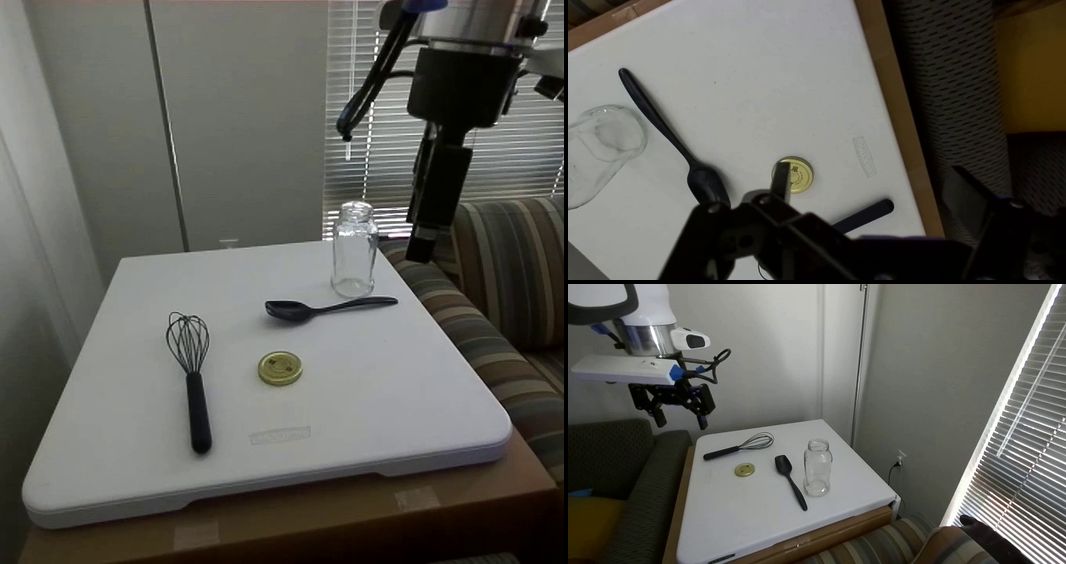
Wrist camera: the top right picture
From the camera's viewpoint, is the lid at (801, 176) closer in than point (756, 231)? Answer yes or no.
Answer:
No.
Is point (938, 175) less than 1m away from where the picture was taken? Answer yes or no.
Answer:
Yes.
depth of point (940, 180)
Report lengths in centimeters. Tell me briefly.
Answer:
The z-distance from the camera to point (940, 180) is 55.6cm.
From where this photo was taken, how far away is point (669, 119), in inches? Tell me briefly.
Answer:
The range from the camera to point (669, 119) is 16.3in.
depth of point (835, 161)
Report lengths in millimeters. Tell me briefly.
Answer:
In camera coordinates, point (835, 161) has a depth of 449mm.
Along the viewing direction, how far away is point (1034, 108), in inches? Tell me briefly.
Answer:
Point (1034, 108) is at a depth of 21.1in.
